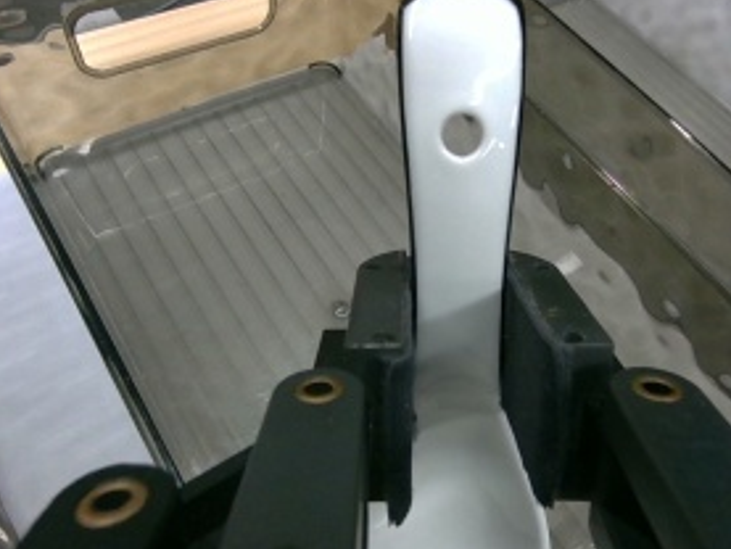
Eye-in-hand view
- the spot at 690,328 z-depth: 17.6 cm.
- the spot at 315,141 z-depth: 27.1 cm.
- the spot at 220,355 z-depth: 21.3 cm.
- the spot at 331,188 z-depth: 25.7 cm.
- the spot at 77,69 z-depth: 23.0 cm.
